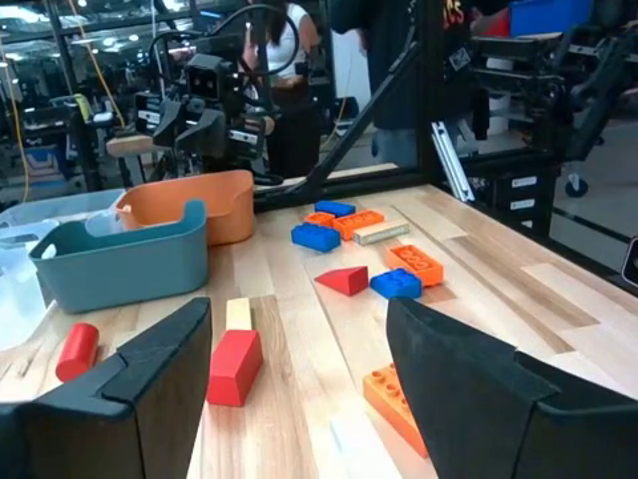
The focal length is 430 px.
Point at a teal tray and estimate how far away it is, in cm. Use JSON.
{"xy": [114, 270], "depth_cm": 48.1}
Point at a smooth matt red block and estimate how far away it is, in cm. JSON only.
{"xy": [76, 361], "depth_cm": 37.9}
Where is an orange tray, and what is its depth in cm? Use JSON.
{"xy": [150, 205], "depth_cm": 73.7}
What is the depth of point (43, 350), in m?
0.448
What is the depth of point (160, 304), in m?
0.505
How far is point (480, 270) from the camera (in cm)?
47.3
